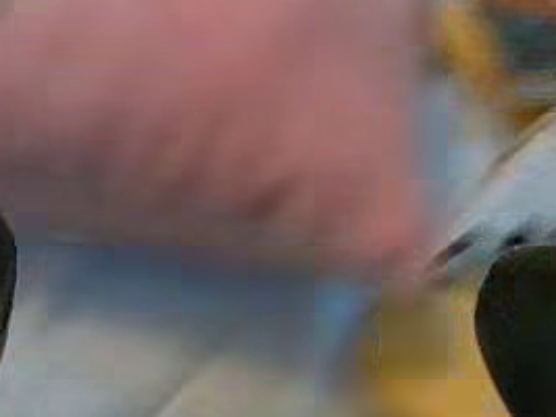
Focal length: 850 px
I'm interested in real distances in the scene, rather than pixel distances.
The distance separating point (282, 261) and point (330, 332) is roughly 6 cm.
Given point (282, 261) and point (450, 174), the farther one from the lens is point (450, 174).
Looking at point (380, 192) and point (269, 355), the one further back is point (269, 355).
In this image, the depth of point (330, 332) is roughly 32 cm.
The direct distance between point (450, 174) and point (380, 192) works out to 12 cm.
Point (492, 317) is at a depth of 11 cm.
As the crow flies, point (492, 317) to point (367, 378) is 20 cm.
